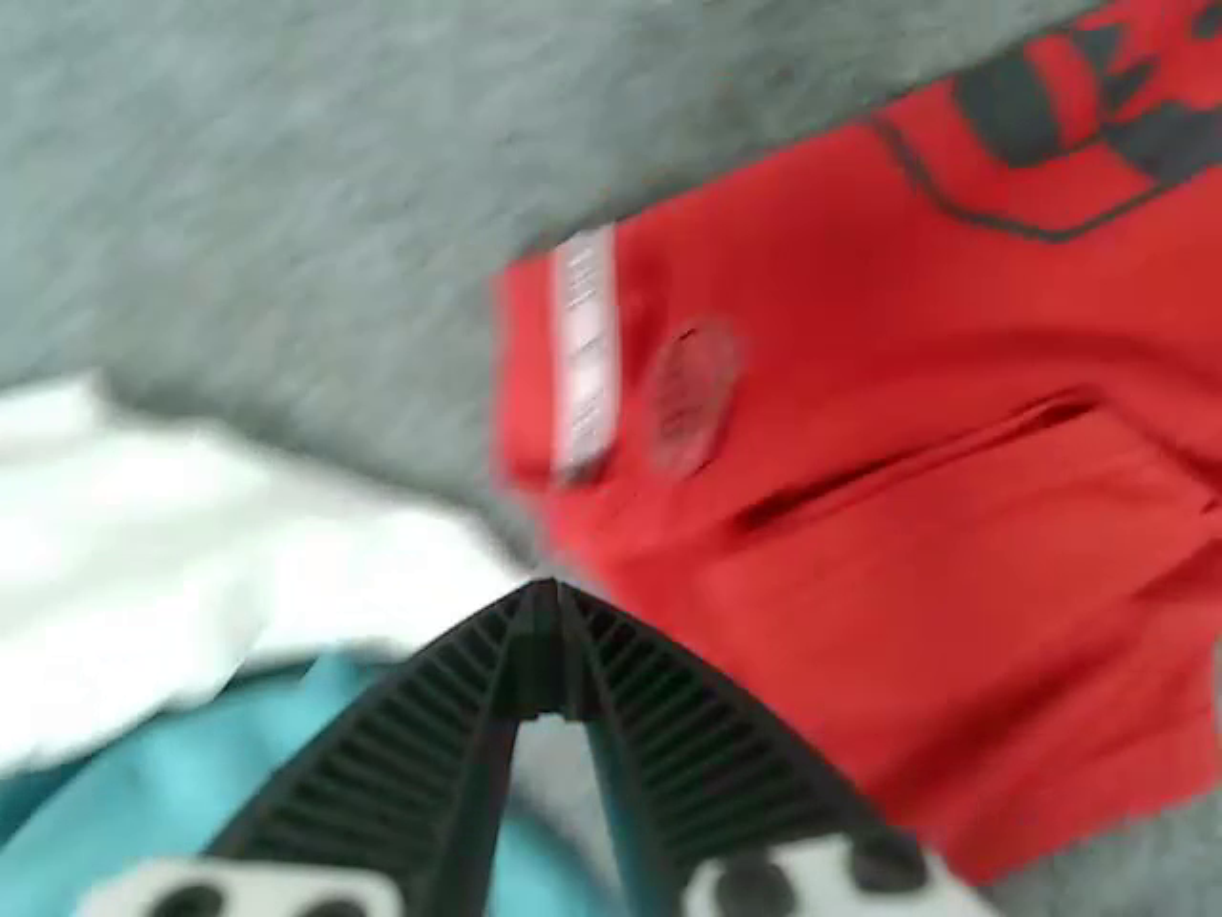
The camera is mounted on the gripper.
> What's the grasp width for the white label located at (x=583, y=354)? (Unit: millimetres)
That'd be about 15 mm.
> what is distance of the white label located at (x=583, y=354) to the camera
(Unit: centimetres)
It's about 19.4 cm away.
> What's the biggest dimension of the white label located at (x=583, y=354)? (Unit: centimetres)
It's about 5.7 cm long.
